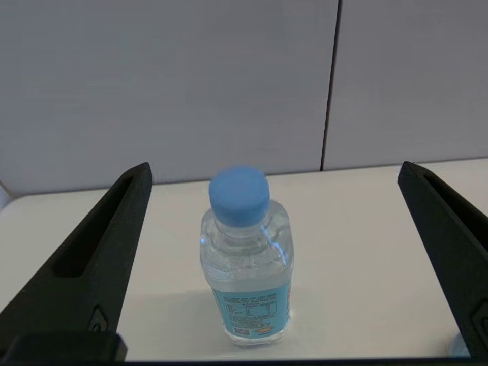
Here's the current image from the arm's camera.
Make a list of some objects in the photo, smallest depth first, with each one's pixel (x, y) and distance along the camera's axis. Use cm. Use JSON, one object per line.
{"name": "blue plastic object", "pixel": [239, 196], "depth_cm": 16.9}
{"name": "clear plastic water bottle", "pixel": [247, 252], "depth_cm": 18.8}

